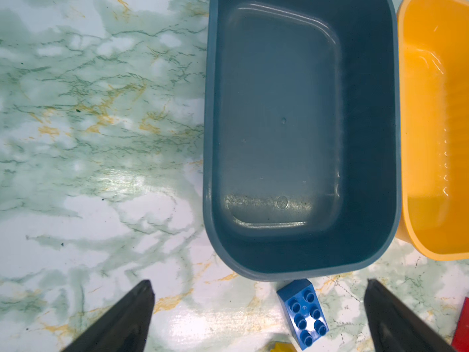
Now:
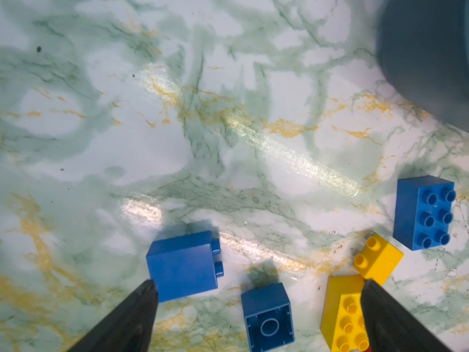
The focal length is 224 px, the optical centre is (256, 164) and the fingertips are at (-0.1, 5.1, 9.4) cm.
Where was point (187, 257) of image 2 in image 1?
out of view
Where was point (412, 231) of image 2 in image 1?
[296, 334]
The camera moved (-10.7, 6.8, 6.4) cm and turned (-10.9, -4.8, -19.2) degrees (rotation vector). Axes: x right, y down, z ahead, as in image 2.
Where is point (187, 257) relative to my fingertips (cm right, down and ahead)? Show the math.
In image 1: out of view, so can't triangulate
Depth ≈ 13.9 cm
Right of the camera ≈ -4.3 cm
Down from the camera ≈ 5.5 cm
From the fingertips = (right, down, depth) - fingertips = (-4.3, 5.5, 13.9) - (-0.1, 5.1, 9.4) = (-4.2, 0.4, 4.5) cm
Between the fingers? no
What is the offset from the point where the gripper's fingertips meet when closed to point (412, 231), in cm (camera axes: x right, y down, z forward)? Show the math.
In image 1: (296, 334)
Lens distortion: small
With the camera's turn undone = (296, 334) rotated by (10.9, 4.8, 19.2) degrees = (264, 282)
Disparity in x = 264 - 412 = -148 px
Pixels from centre = 264 - 256 = 8 px
Depth = (focal length * move right - pixels from centre * move ahead) / disparity = (224 * (-10.7) - 8 * 6.4) / (-148) = (-2396.8 - 51.2) / (-148) = -2448 / (-148) = 16.5 cm
Right of the camera ≈ 11.5 cm
Down from the camera ≈ 4.7 cm
From the fingertips = (right, down, depth) - fingertips = (11.5, 4.7, 16.5) - (-0.1, 5.1, 9.4) = (11.6, -0.4, 7.1) cm
Between the fingers? no
